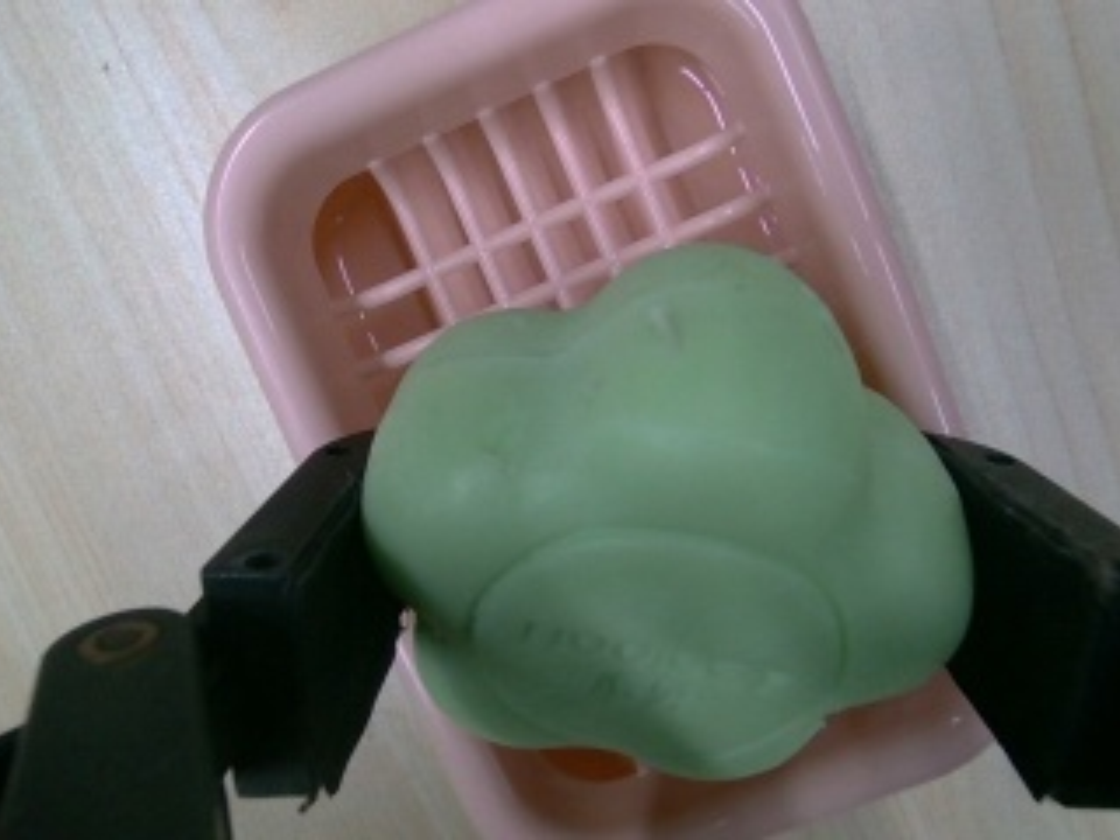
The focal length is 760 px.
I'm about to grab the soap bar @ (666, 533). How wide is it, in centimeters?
5.4
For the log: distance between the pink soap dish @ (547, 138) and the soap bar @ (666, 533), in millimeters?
73
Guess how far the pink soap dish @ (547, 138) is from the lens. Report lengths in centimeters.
11.5
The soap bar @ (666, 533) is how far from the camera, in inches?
2.6
